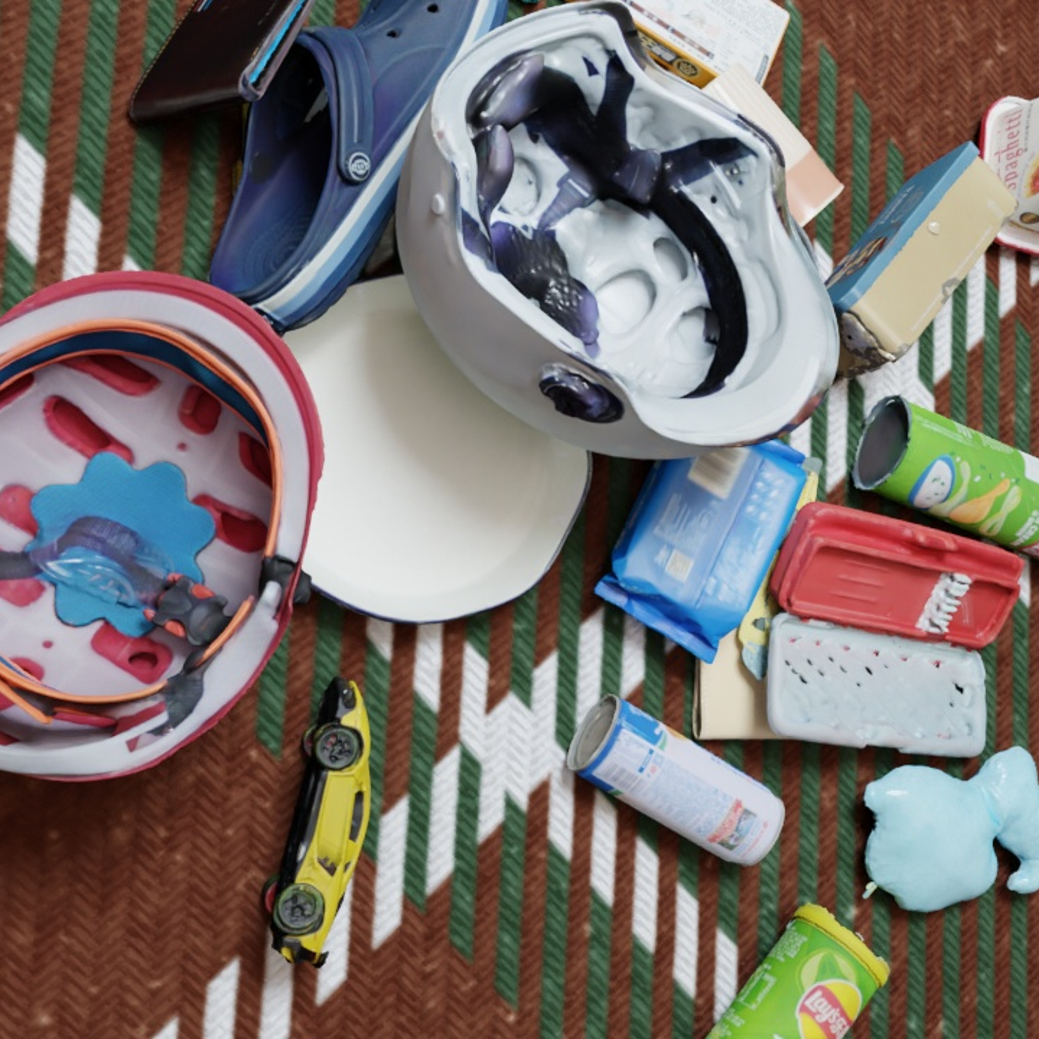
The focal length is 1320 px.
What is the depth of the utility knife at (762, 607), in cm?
88.1
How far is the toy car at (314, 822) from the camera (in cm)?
72.4
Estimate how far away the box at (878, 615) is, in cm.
89.0
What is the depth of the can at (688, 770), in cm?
82.5
